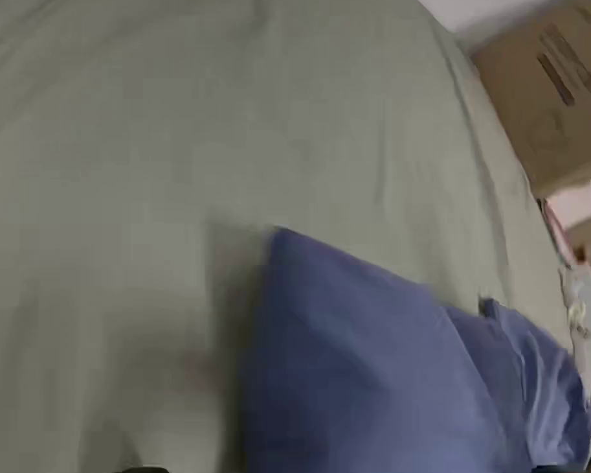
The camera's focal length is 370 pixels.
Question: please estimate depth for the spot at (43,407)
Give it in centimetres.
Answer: 9.1 cm

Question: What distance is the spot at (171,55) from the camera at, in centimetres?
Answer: 19.5 cm

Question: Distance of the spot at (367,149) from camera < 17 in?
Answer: Yes

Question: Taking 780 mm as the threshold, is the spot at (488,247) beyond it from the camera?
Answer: No

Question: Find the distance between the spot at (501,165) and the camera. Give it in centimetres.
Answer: 61.8 cm

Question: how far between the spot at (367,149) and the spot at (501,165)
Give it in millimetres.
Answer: 471 mm

